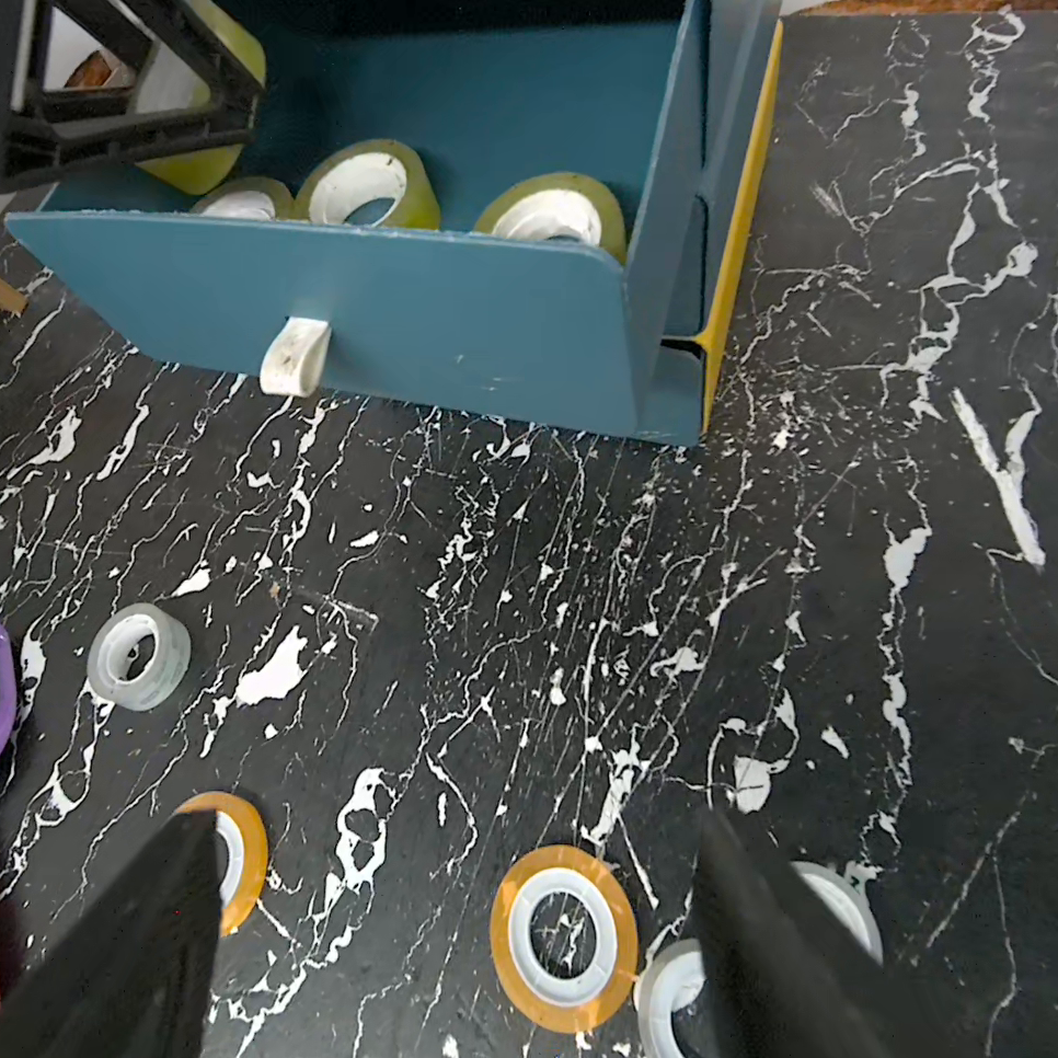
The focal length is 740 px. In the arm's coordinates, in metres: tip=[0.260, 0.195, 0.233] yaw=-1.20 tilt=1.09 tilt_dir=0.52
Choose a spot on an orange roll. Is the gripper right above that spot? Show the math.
Orange roll: at (563, 935)
Going straight down, the gripper lands at: (627, 929)
Error right in the picture ~ -0.023 m
Error up in the picture ~ -0.002 m
Picture right, in the arm's axes = (cos(yaw), sin(yaw)) = (cos(-1.20), sin(-1.20)) = (0.362, -0.932)
Picture up, in the arm's axes = (-sin(yaw), cos(yaw)) = (0.932, 0.362)
Move = error right * picture right + error up * picture up = -0.023 * (0.362, -0.932) + (-0.002) * (0.932, 0.362) = (-0.010, 0.021) m
Target = tip + move = (0.260, 0.195) + (-0.010, 0.021) = (0.250, 0.216) m
Length of the move = sqrt((-0.010)**2 + 0.021**2) = 0.023 m
Lined up (within 0.02 m)? 0.023 >= 0.02, so no
